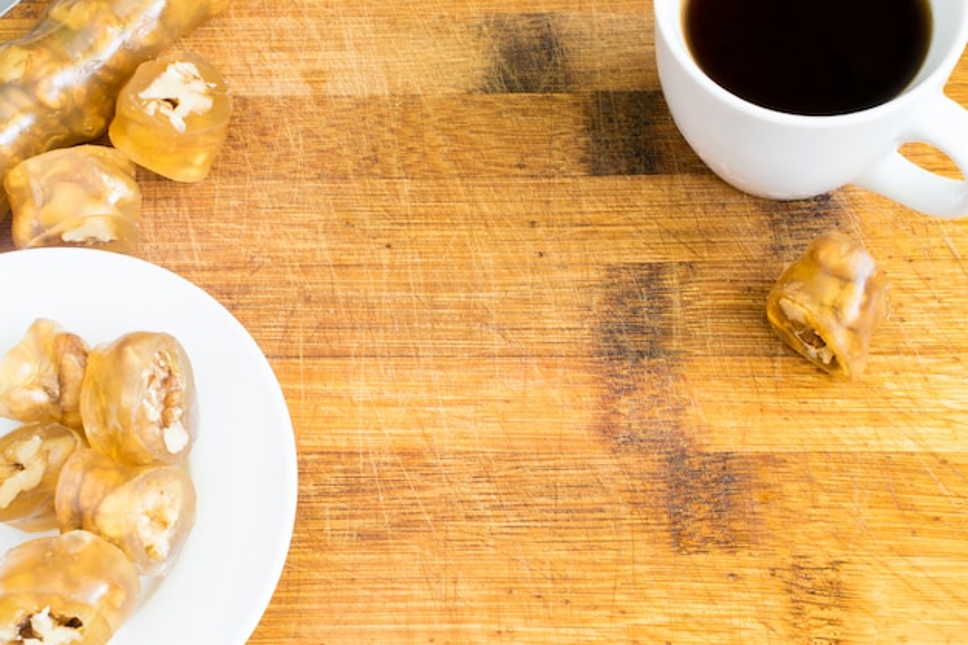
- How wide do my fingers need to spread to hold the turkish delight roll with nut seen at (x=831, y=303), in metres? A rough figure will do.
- Just about 0.03 m.
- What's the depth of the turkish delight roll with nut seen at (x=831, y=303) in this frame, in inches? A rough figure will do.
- Its depth is about 20 in.
